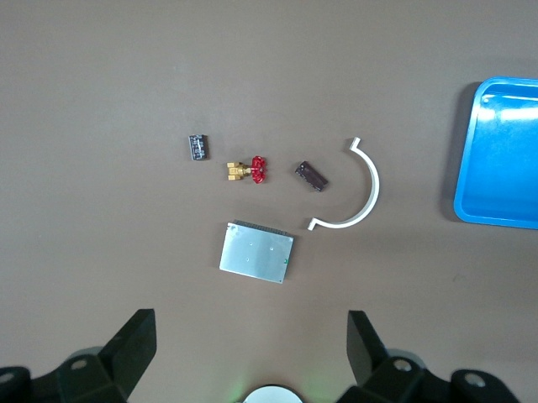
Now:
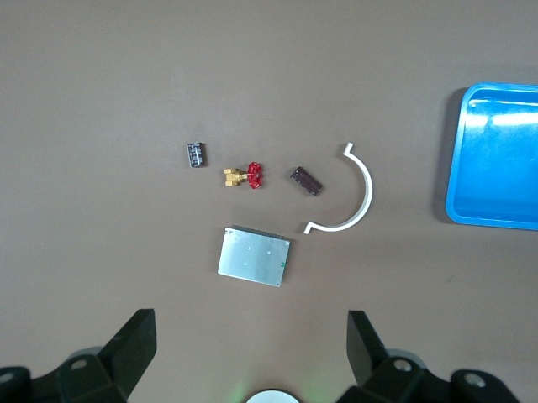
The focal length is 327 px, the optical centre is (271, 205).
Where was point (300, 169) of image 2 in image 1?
[305, 163]
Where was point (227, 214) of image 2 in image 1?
[229, 209]
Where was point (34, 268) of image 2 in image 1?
[31, 260]
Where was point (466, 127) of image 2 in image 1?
[477, 122]
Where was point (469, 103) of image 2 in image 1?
[482, 98]
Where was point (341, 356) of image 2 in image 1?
[343, 353]
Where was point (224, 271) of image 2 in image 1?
[225, 267]
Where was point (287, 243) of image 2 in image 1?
[290, 239]
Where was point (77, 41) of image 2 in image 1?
[75, 26]
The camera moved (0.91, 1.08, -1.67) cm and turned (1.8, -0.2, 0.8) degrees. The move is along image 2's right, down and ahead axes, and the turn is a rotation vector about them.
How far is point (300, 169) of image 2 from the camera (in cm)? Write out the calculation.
Match in image 1: (305, 163)
Lens distortion: small
With the camera's turn undone = (305, 163) rotated by (-1.8, 0.2, -0.8) degrees = (306, 173)
Parallax in x = 306 - 300 = 6 px, too small to triangulate
Depth ≈ 64.6 cm
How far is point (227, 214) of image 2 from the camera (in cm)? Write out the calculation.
Match in image 1: (229, 209)
Lens distortion: small
With the camera's turn undone = (229, 209) rotated by (-1.8, 0.2, -0.8) degrees = (230, 220)
Parallax in y = 220 - 214 = 6 px, too small to triangulate
Depth ≈ 68.2 cm
